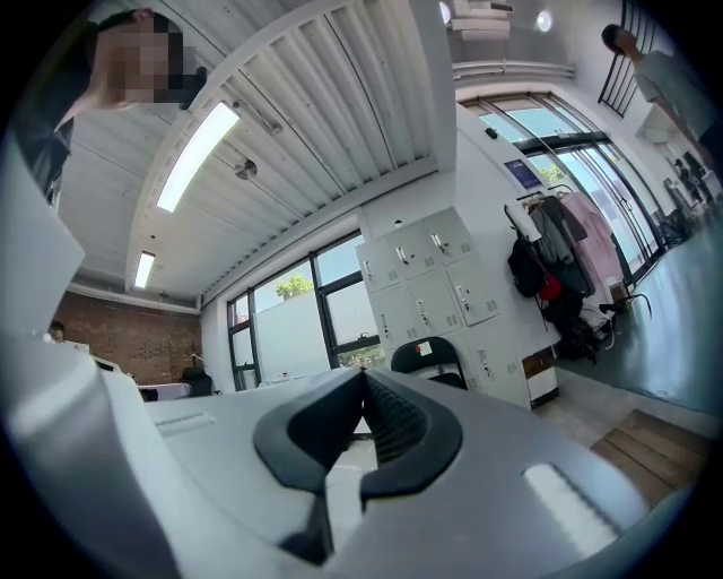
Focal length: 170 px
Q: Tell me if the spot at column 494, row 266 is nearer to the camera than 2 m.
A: yes
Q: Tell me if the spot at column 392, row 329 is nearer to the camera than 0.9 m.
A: no
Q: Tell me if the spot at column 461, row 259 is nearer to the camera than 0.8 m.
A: no
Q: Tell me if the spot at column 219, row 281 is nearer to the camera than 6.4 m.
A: yes
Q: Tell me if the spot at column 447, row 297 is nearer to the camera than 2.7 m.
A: yes
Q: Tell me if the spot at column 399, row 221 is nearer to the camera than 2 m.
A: yes
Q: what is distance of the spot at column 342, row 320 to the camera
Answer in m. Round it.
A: approximately 2.2 m
